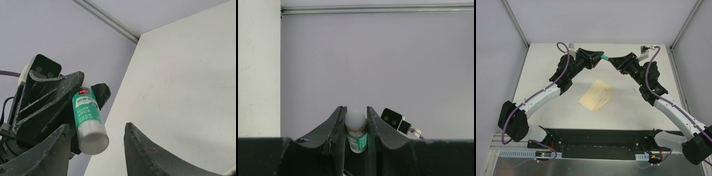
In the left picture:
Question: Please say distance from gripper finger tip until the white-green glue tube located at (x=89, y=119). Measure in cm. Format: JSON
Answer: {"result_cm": 0.7}

